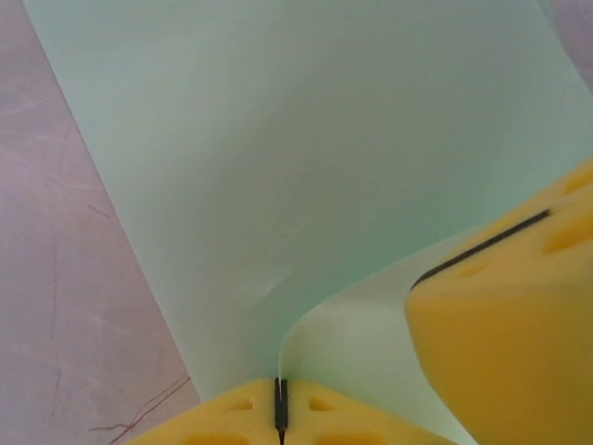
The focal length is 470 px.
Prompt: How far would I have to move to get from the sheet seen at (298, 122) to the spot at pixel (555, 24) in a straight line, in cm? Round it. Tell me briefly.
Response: It's about 6 cm.

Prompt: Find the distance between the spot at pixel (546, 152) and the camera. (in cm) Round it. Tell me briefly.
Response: The depth is 10 cm.

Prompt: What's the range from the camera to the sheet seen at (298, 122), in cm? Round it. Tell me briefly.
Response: I'd say 9 cm.

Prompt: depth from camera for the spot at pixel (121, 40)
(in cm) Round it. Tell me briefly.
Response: It's 9 cm away.

